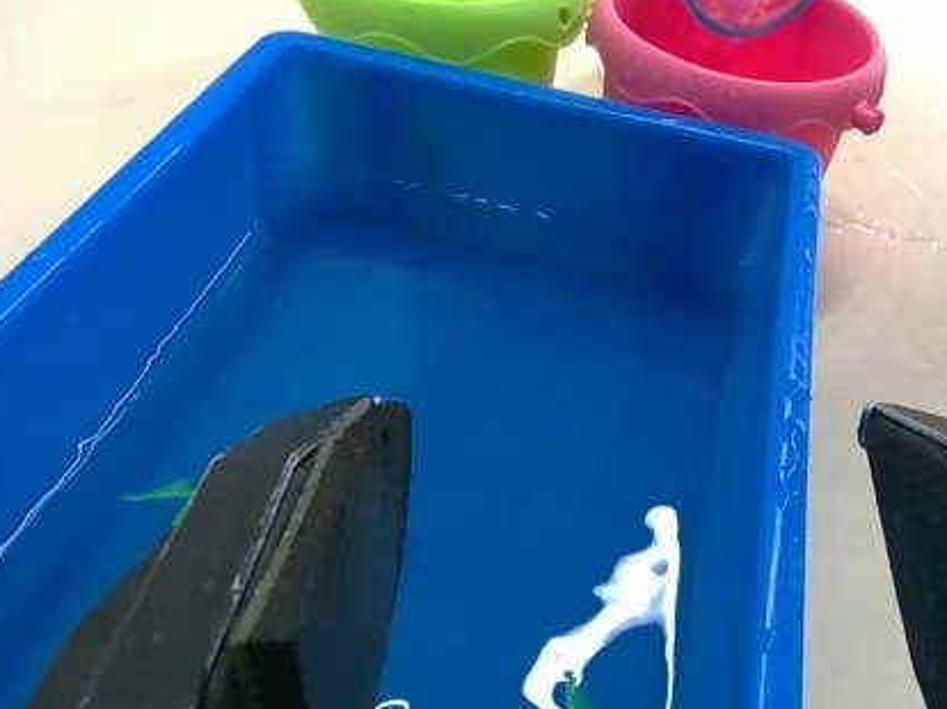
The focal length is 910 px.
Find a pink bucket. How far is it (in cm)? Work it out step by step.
Pixel: (705, 72)
Endpoints: (593, 5), (879, 96)
Size in the image = sqrt((879 - 593)**2 + (96 - 5)**2) = 300 px
Real size ~ 10.6 cm
Distance from the camera = focal length * real size / size in the image = 910 * 10.6 / 300 = 32.2 cm
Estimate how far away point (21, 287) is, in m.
0.194
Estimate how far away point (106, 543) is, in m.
0.217
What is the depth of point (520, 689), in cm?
20.4
